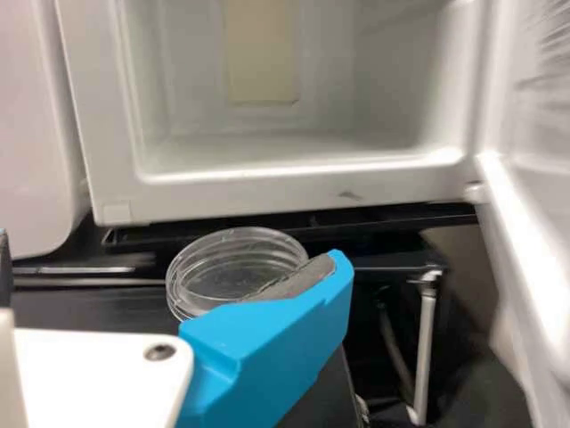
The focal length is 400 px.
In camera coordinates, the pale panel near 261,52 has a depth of 0.548 metres.
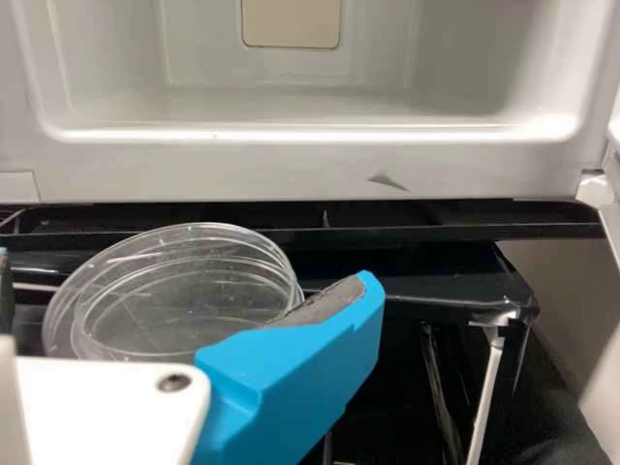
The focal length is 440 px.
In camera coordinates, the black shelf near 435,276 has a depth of 0.244 metres.
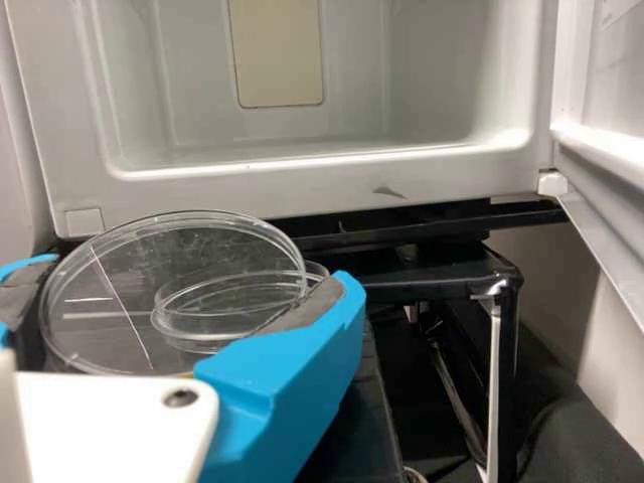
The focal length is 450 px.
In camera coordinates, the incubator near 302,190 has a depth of 0.285 metres.
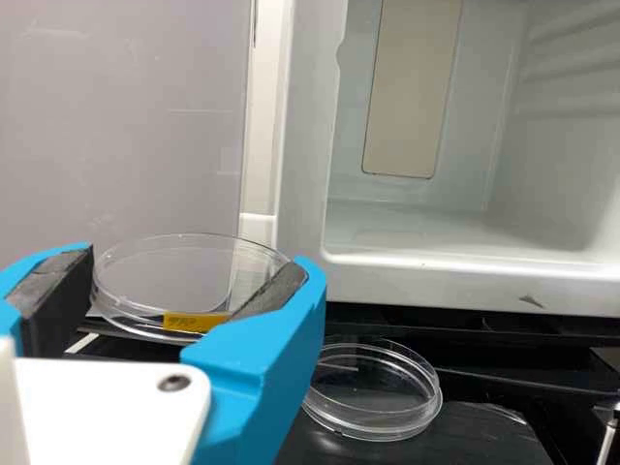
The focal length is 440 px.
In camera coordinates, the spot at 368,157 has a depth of 0.580 metres.
